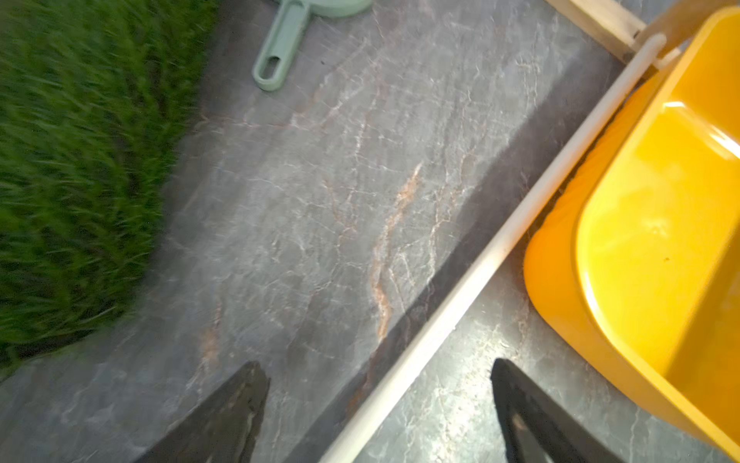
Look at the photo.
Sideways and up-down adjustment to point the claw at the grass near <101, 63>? left by 6.1 inches / up by 3.9 inches
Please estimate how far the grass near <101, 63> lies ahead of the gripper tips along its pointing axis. 4.3 inches
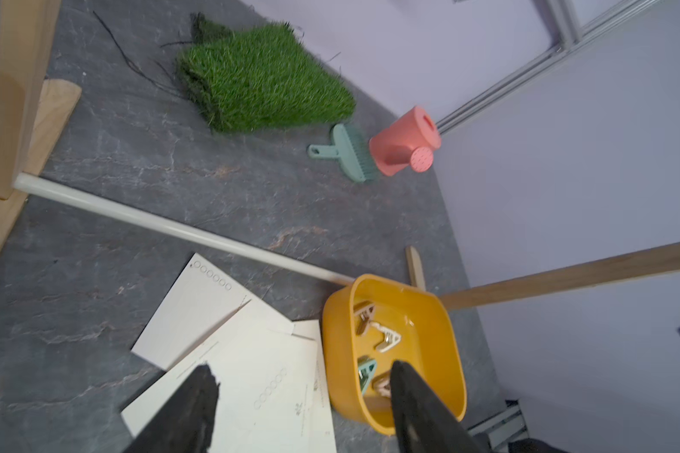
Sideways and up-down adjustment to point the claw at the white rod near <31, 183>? left by 8.2 inches / up by 0.3 inches
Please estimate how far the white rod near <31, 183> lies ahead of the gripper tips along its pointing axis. 6.0 inches
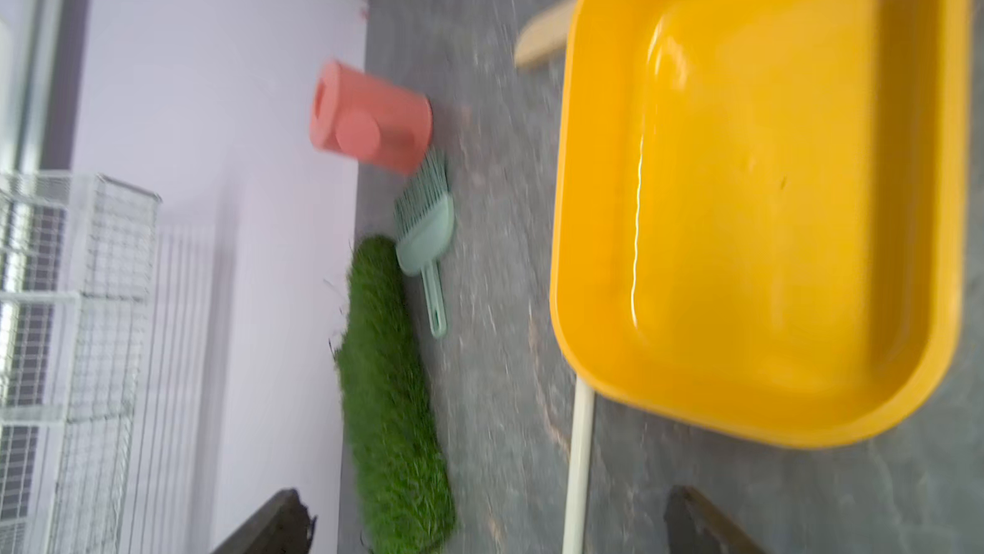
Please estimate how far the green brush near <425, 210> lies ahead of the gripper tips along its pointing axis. 16.1 inches
